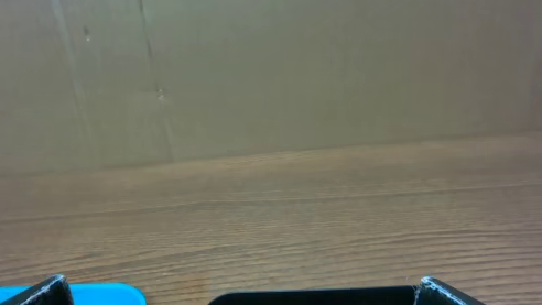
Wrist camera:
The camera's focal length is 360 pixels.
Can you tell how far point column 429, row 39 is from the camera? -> around 0.590 m
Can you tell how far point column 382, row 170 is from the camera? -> around 0.542 m
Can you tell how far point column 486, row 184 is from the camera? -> around 0.483 m
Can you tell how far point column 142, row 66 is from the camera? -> around 0.590 m
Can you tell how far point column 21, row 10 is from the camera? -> around 0.550 m
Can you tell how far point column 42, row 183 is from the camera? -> around 0.604 m
